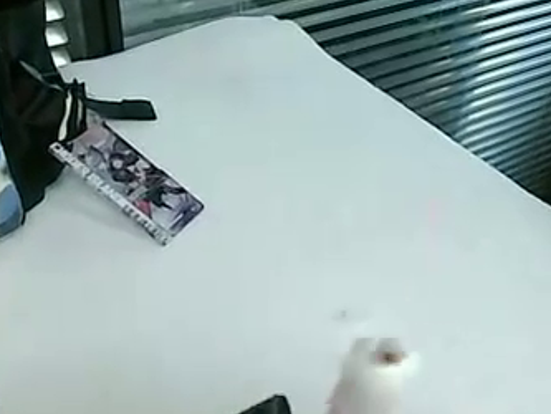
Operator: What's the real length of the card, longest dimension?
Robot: 9.6cm
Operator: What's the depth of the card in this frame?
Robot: 52.0cm
